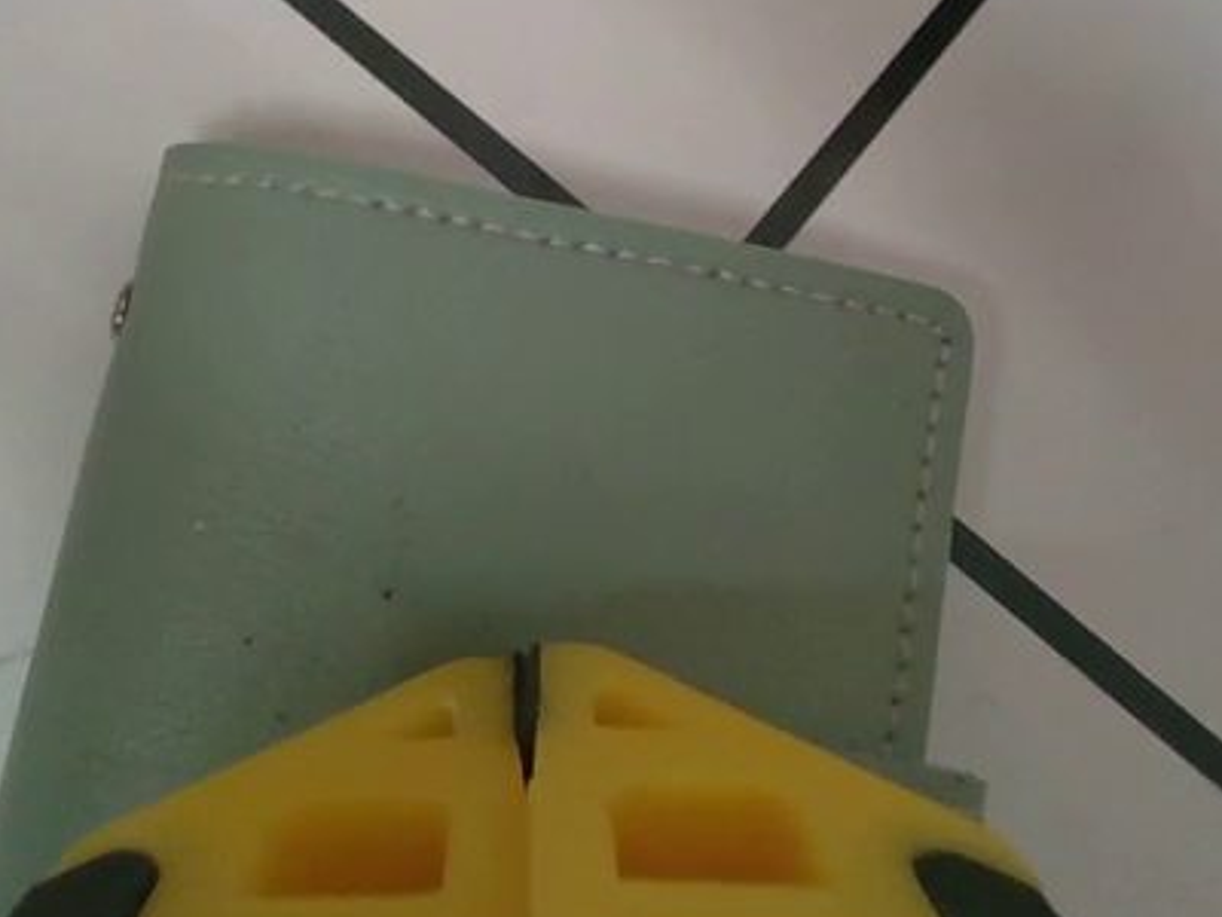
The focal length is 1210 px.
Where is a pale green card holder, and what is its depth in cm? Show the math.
Pixel: (417, 426)
Edges: (62, 550), (945, 550)
Apparent size = 945 − 62 = 883 px
True size ≈ 7.7 cm
Depth = focal length × true size ÷ apparent size = 1210 × 7.7 ÷ 883 = 10.6 cm
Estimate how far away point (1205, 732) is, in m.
0.119
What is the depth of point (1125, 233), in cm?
12.8
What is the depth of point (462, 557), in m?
0.102
